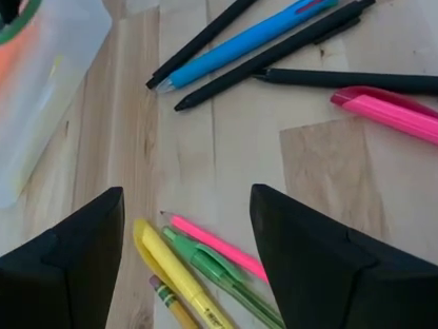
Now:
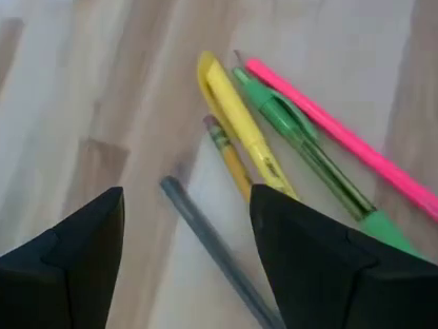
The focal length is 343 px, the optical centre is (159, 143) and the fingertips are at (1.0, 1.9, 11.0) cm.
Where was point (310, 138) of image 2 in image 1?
[236, 281]
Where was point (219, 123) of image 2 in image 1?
[163, 282]
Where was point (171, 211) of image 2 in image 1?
out of view
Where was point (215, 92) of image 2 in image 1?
[152, 253]
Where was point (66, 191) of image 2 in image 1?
out of view
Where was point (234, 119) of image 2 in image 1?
[173, 276]
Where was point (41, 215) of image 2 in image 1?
out of view
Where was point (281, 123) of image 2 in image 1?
[210, 272]
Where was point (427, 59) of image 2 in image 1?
[303, 184]
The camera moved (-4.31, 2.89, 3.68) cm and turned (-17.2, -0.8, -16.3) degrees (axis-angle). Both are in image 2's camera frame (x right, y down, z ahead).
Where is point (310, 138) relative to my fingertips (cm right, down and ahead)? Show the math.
Match in image 1: (236, 281)
Lens distortion: small
With the camera's turn undone = (236, 281) rotated by (17.2, 0.8, 16.3) degrees = (210, 188)
Parallax in x = 210 - 310 = -100 px
Pixels from centre = 210 - 159 = 51 px
Depth = (focal length · move right - pixels from centre · move ahead) / parallax = (343 · (-4.31) - 51 · 3.68) / (-100) = (-1478.33 - 187.68) / (-100) = -1666.01 / (-100) = 16.7 cm
Right of the camera = (x - centre x) · depth / focal length = (310 - 159) · 16.7 / 343 = 7.4 cm
Down from the camera = (y - centre y) · depth / focal length = (138 - 143) · 16.7 / 343 = -0.2 cm
Offset = (right, down, depth) - fingertips = (7.4, -0.2, 16.7) - (1.0, 1.9, 11.0) = (6.4, -2.1, 5.7) cm
Would closing now pinch that exact spot? no
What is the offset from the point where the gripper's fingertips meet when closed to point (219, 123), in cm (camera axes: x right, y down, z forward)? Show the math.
Match in image 1: (163, 282)
Lens distortion: small
With the camera's turn undone = (163, 282) rotated by (17.2, 0.8, 16.3) degrees = (145, 170)
Parallax in x = 145 - 219 = -74 px
Pixels from centre = 145 - 159 = -14 px
Depth = (focal length · move right - pixels from centre · move ahead) / parallax = (343 · (-4.31) - (-14) · 3.68) / (-74) = (-1478.33 - (-51.52)) / (-74) = -1426.81 / (-74) = 19.3 cm
Right of the camera = (x - centre x) · depth / focal length = (219 - 159) · 19.3 / 343 = 3.4 cm
Down from the camera = (y - centre y) · depth / focal length = (123 - 143) · 19.3 / 343 = -1.1 cm
Offset = (right, down, depth) - fingertips = (3.4, -1.1, 19.3) - (1.0, 1.9, 11.0) = (2.4, -3.0, 8.3) cm
Would closing now pinch that exact spot? no
